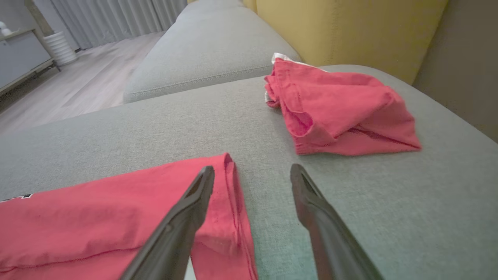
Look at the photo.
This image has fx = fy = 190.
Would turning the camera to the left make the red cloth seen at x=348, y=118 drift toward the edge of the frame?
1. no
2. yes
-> 2.
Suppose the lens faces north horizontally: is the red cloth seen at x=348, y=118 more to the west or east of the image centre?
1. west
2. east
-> 2.
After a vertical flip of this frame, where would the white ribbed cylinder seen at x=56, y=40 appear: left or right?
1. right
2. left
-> 2.
